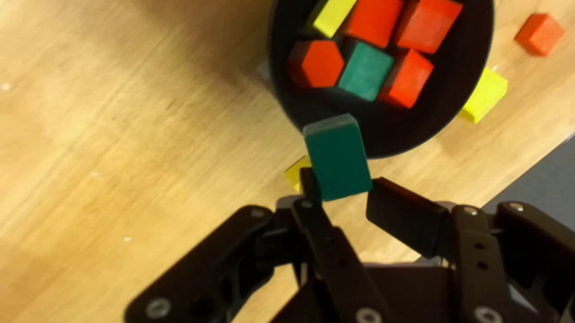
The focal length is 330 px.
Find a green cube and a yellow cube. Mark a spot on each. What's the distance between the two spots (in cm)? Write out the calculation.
Green cube: pixel (365, 72), depth ≈ 27.0 cm
Yellow cube: pixel (334, 16), depth ≈ 24.7 cm
Offset across the image ≈ 4.6 cm
Depth offset = 27.0 - 24.7 = 2.3 cm
Total distance = √(offset across the image² + depth offset²) = √(4.6² + 2.3²) = 5.1 cm
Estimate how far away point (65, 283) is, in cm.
32.7
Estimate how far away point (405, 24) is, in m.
0.252
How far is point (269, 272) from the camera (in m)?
0.122
